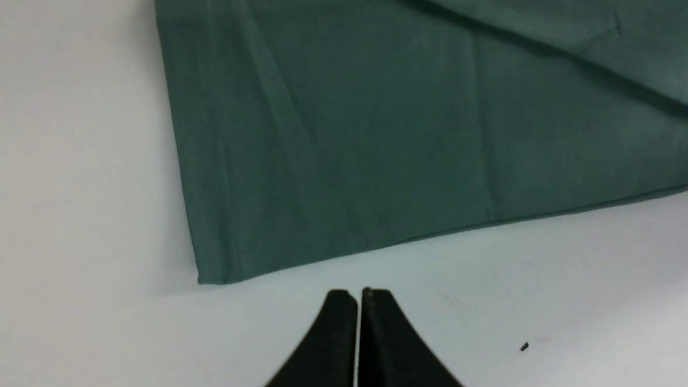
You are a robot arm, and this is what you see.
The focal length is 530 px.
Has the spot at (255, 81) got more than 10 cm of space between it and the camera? Yes.
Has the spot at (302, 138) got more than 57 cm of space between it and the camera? No.
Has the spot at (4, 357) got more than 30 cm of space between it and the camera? No.
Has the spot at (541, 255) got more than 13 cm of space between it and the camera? Yes.
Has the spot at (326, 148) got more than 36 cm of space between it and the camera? No.
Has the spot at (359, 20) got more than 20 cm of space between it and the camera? Yes.
